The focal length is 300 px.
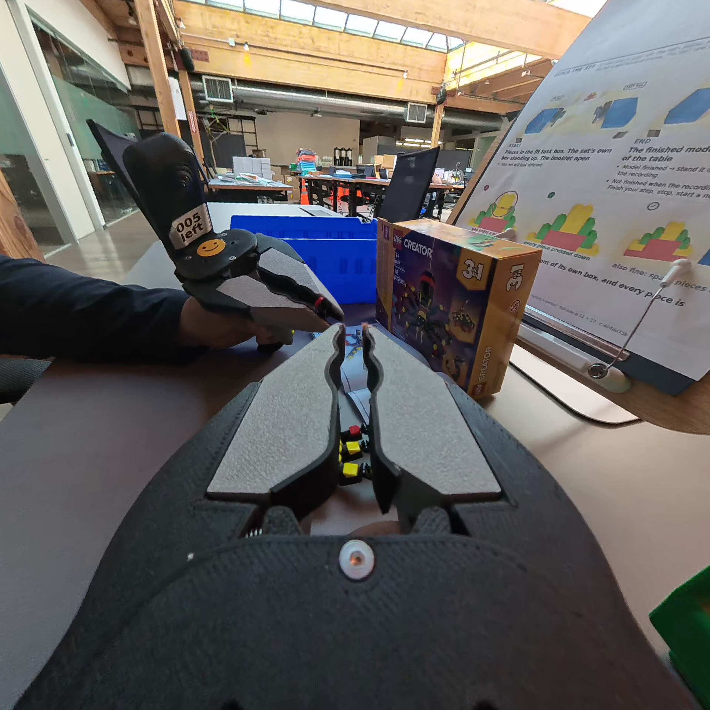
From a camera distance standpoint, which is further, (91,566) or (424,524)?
(91,566)

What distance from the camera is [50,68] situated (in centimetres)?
388.8

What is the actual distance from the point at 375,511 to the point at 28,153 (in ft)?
17.45

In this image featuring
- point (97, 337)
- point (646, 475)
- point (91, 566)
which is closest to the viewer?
point (91, 566)

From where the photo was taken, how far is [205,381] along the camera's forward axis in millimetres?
301

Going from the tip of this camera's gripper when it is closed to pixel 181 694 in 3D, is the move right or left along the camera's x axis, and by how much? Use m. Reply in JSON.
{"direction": "left", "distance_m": 0.021}

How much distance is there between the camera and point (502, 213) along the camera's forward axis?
0.34 metres

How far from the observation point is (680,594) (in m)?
0.12

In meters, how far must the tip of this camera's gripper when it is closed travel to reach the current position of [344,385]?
0.15

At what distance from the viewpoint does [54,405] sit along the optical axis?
26.2 cm

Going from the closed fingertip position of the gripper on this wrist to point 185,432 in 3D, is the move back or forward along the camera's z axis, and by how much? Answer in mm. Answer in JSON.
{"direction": "forward", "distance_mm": 90}

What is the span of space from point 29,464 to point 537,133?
0.55m

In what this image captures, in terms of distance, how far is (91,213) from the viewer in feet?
14.38

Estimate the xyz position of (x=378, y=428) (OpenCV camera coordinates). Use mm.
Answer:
(6, 20, 79)

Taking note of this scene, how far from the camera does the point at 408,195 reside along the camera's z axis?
1.53 m

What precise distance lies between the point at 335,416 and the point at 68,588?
187 millimetres

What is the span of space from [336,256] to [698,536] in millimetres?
432

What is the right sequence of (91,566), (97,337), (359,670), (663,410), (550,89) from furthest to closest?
(550,89) → (97,337) → (663,410) → (91,566) → (359,670)

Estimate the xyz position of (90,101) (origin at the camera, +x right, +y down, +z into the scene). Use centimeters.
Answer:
(-419.4, -402.4, 472.2)

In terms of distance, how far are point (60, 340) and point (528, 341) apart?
45.5cm

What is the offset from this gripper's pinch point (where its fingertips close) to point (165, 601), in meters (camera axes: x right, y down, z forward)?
(-0.028, 0.051, -0.108)

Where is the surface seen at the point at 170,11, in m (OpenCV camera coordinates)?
(-2.981, -5.552, 4.817)

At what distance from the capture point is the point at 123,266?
3.10 meters

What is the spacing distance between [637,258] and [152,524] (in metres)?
0.33

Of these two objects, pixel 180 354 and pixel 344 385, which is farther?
pixel 180 354

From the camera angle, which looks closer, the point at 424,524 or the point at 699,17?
the point at 424,524

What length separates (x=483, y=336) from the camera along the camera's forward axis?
24.9 centimetres
